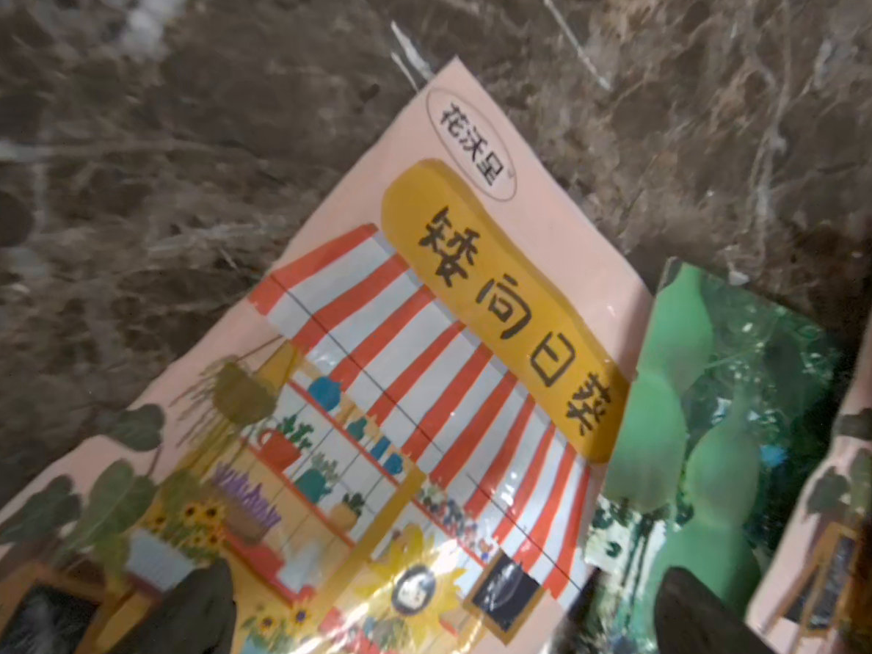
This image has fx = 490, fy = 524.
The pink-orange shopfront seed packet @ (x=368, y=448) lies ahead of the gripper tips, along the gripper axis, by 1.0 inches.
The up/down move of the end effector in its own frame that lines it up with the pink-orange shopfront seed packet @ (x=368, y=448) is 0.5 inches up.
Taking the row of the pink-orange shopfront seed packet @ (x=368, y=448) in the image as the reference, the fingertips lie below it.
